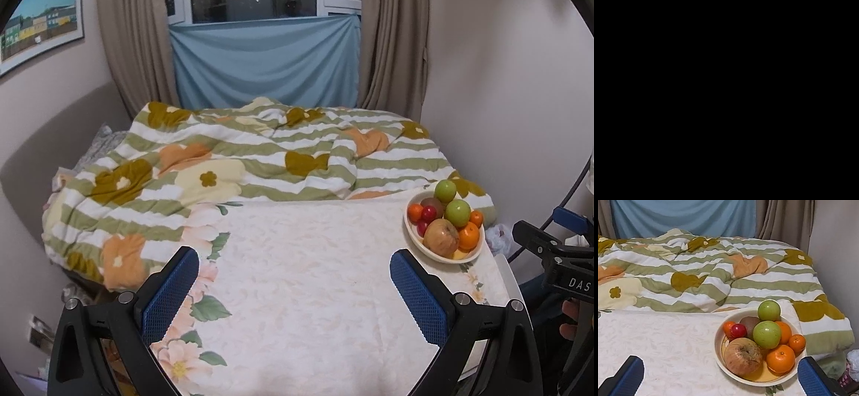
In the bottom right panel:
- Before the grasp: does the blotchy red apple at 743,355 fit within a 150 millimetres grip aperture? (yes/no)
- yes
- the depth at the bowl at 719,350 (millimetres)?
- 380 millimetres
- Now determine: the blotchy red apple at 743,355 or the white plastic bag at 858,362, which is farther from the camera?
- the white plastic bag
